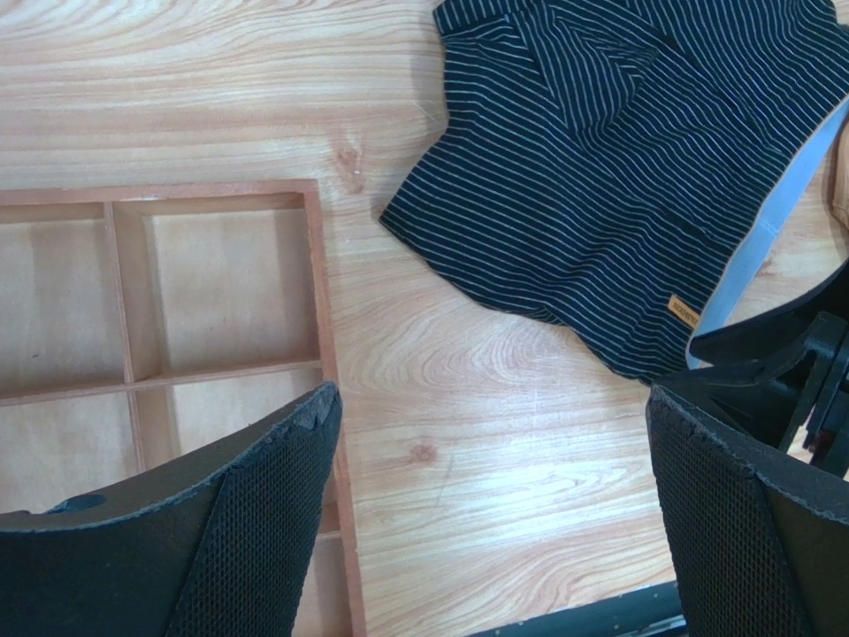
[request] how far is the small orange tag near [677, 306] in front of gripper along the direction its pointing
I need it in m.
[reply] 0.167 meters
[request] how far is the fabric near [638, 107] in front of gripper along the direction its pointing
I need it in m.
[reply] 0.258 meters
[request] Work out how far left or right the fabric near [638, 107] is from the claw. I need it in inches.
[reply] 3.5 inches right
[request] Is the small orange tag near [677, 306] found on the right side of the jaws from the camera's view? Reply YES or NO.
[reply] YES
